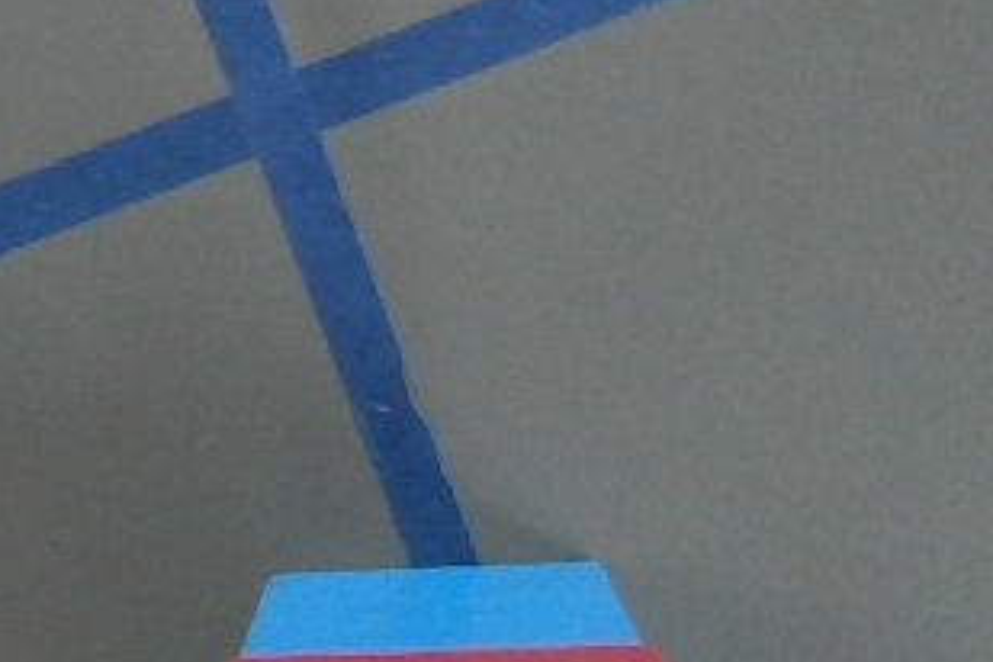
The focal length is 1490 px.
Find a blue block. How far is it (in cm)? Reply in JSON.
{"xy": [435, 605], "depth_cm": 19.9}
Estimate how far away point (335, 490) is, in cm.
22.4
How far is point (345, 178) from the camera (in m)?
0.22
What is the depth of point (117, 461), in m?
0.22
